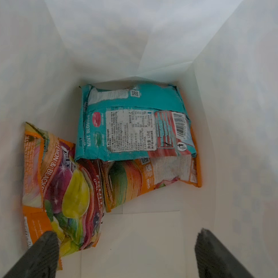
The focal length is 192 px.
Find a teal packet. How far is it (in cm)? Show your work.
Pixel: (133, 122)
Endpoints: (79, 122), (189, 121)
Apparent span = √((189 - 79)² + (122 - 121)²) = 110 px
Actual span ≈ 13.7 cm
Distance from the camera = focal length · actual span / apparent span = 192 · 13.7 / 110 = 23.9 cm
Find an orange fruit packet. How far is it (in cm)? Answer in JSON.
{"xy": [62, 193], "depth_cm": 18.7}
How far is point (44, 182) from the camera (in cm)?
17.6
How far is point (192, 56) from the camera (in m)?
0.21
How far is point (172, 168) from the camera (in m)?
0.27
